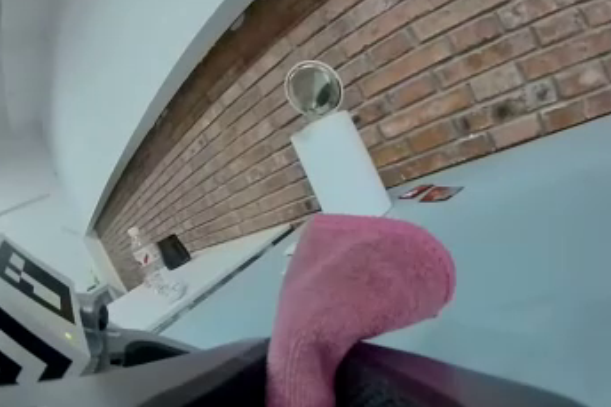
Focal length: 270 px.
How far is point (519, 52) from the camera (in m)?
0.424
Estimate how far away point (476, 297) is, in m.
0.179
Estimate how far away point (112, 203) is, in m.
2.061
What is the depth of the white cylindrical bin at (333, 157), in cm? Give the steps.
Actual span ≈ 11.5 cm
Edge pixels: (313, 184), (368, 158)
Span in pixels = √((368 - 313)² + (184 - 158)²) = 61 px
Depth = focal length × actual span / span in pixels = 270 × 11.5 / 61 = 50.9 cm
